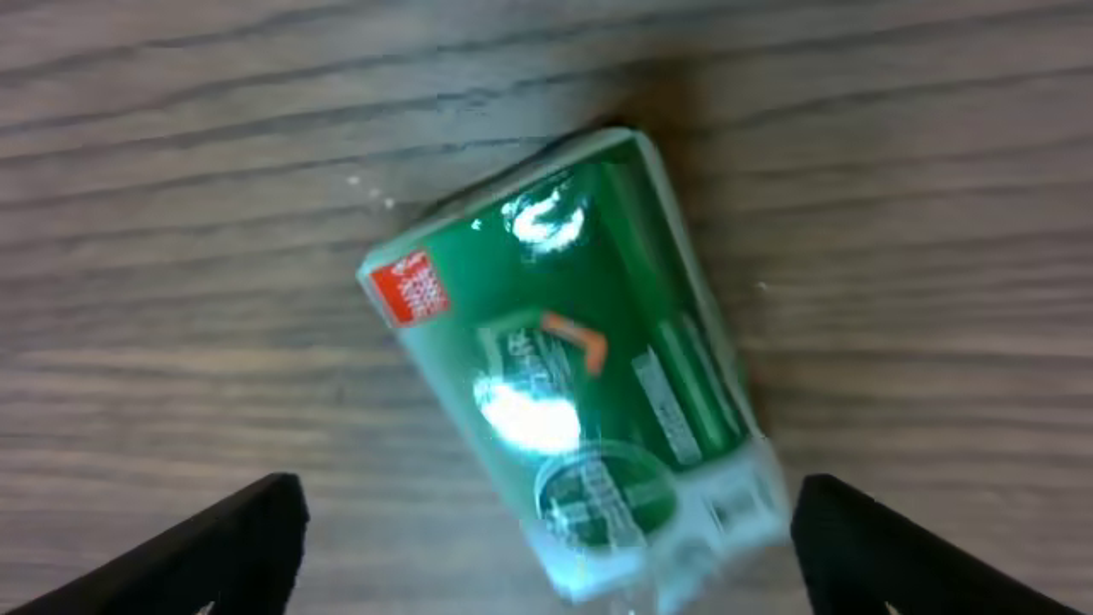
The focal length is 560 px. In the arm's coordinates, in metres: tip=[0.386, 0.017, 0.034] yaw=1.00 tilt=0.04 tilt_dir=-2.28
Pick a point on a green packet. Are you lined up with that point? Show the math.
Green packet: pixel (574, 376)
Going straight down, the gripper lands at: (543, 465)
Offset right in the image: about 0.005 m
Offset up in the image: about 0.020 m
Image right, in the arm's axes = (cos(yaw), sin(yaw)) = (cos(1.00), sin(1.00)) = (0.540, 0.841)
Image up, in the arm's axes = (-sin(yaw), cos(yaw)) = (-0.841, 0.540)
Move = offset right * image right + offset up * image up = 0.005 * (0.540, 0.841) + 0.020 * (-0.841, 0.540) = (-0.014, 0.015) m
Target = tip + move = (0.386, 0.017) + (-0.014, 0.015) = (0.372, 0.032) m
Length of the move = sqrt((-0.014)^2 + 0.015^2) = 0.021 m
Lined up (within 0.02 m)? 0.021 >= 0.02, so no
